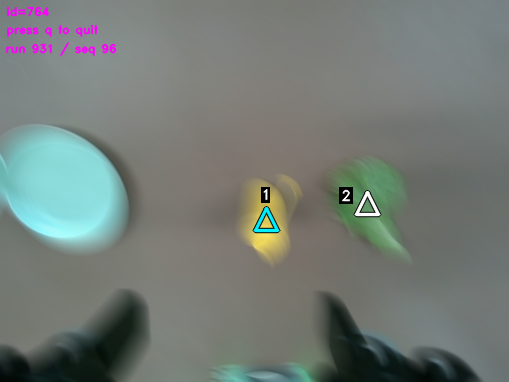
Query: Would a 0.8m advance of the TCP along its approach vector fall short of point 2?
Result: no
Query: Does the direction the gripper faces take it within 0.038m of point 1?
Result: yes
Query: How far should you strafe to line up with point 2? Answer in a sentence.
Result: It's 0.196m right.
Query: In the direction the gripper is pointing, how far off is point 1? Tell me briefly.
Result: 0.229m or so.
